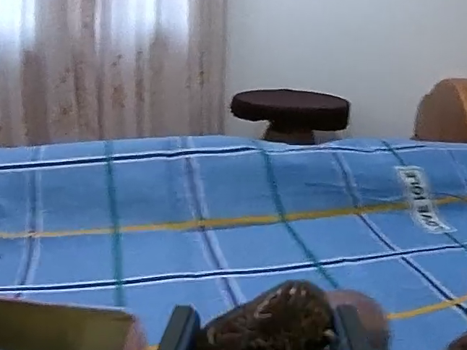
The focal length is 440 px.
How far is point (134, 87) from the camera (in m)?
1.752
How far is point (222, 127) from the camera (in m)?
2.595
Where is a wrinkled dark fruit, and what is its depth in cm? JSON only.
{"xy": [270, 343], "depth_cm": 9.8}
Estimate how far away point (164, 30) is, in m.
1.959
